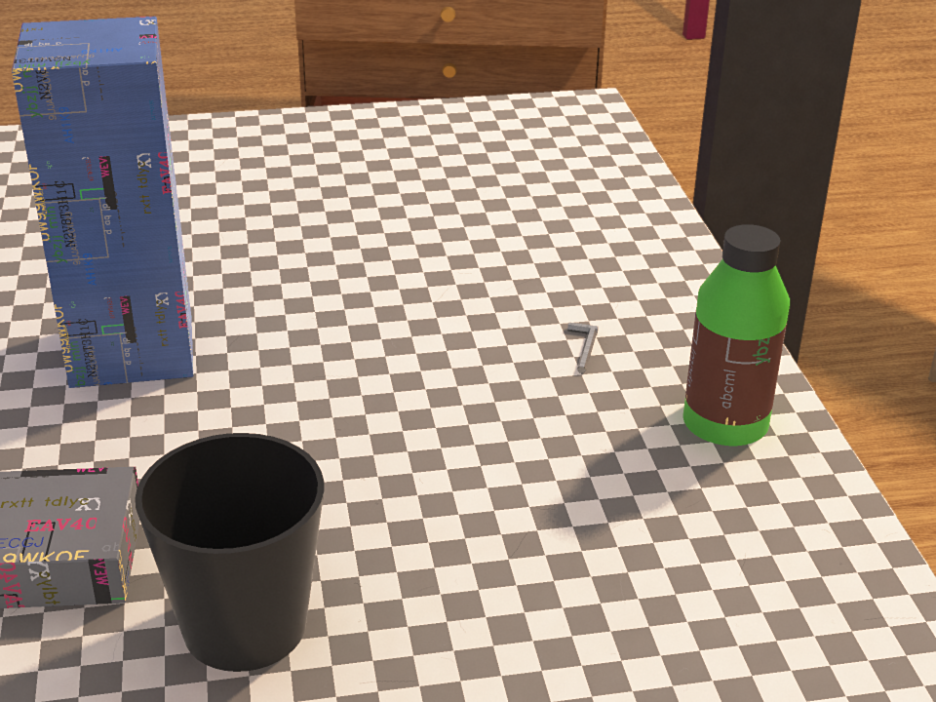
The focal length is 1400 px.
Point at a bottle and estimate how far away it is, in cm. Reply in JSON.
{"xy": [737, 340], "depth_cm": 77.3}
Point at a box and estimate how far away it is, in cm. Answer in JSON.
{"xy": [106, 197], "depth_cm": 78.6}
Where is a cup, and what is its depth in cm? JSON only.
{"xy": [228, 510], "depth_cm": 69.0}
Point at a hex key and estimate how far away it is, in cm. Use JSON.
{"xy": [587, 344], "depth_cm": 89.0}
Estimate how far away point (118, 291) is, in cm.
82.0
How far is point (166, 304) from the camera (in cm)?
83.1
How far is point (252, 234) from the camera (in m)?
1.012
